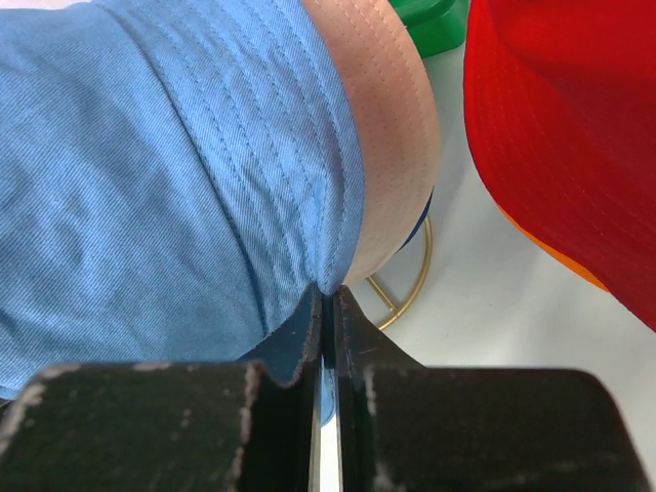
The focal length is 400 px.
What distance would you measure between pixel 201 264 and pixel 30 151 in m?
0.056

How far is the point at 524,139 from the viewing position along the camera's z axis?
0.139 metres

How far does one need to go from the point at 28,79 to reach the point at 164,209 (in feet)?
0.167

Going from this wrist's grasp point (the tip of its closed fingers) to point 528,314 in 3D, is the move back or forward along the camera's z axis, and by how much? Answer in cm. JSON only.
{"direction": "forward", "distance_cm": 9.6}

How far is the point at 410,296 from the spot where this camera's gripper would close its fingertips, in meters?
0.159

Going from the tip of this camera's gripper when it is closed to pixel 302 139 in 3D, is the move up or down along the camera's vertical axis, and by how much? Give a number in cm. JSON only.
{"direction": "up", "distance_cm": 4.8}

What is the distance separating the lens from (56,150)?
114 mm

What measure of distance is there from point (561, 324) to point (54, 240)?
250 mm

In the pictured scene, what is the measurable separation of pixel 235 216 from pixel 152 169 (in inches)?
1.11

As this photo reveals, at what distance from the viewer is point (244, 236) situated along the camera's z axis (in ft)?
0.426

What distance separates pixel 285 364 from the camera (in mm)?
79

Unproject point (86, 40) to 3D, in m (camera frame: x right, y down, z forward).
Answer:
(-0.073, -0.060, 0.121)

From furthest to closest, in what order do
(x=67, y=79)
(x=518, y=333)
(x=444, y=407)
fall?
1. (x=518, y=333)
2. (x=67, y=79)
3. (x=444, y=407)

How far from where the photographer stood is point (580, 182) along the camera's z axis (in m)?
0.123

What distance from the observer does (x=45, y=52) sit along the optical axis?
0.385 feet

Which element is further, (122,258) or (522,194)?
(522,194)

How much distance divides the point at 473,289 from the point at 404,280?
0.052 meters

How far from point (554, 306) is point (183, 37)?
0.770ft

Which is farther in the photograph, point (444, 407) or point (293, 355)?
point (293, 355)

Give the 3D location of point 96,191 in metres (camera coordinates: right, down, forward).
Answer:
(-0.068, -0.015, 0.116)

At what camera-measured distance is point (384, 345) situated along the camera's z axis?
0.090 metres

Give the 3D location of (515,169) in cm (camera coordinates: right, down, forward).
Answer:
(6.7, -2.6, 14.6)

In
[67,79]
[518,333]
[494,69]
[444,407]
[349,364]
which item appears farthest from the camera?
[518,333]

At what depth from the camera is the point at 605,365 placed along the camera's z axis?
0.217 metres

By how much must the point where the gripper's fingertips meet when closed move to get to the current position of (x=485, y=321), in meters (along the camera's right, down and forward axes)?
(0.101, 0.035, 0.110)

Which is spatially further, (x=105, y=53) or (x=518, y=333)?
(x=518, y=333)

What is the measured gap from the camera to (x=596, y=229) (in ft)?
0.415
